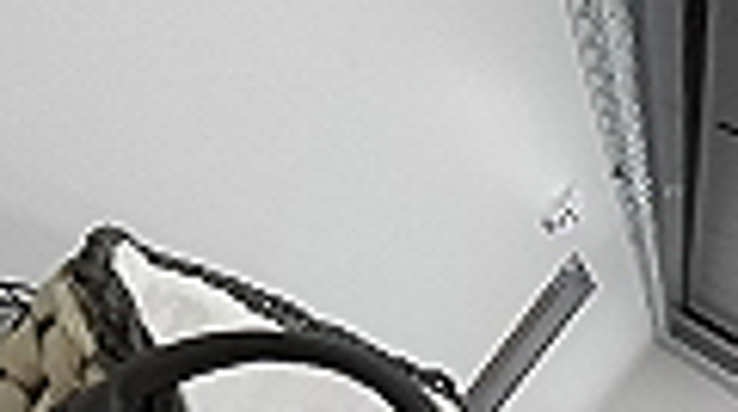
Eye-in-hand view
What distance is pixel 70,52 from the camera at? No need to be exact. 52 cm from the camera.
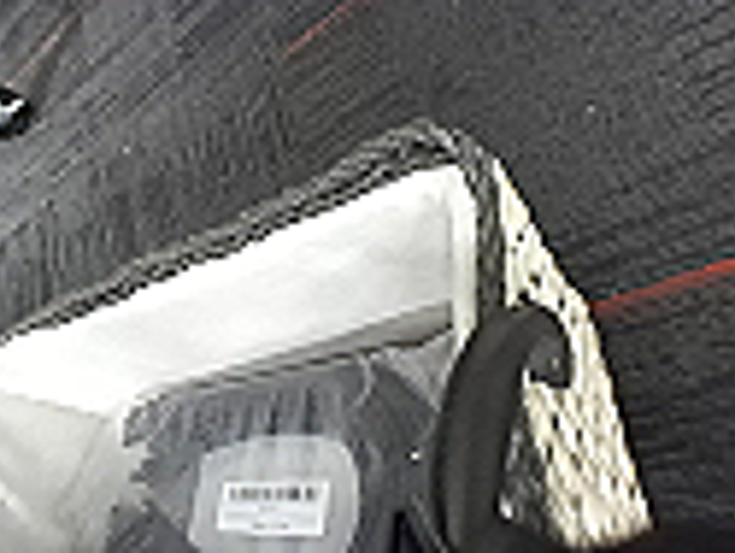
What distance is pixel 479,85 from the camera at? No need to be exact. 39 cm from the camera.
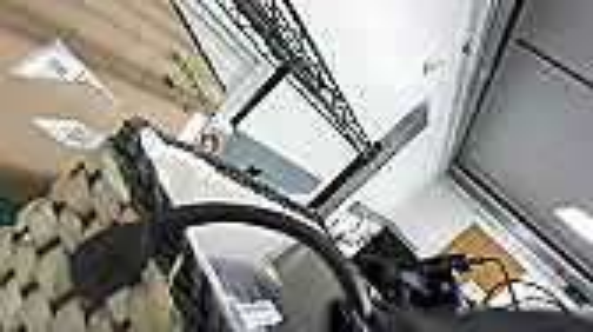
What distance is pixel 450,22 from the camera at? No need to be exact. 130 cm from the camera.
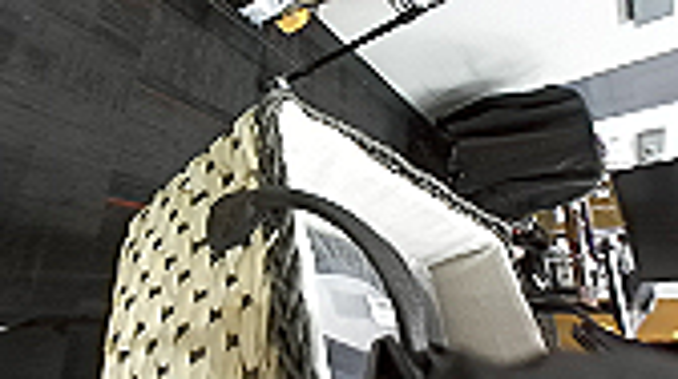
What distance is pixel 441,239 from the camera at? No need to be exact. 45 cm from the camera.
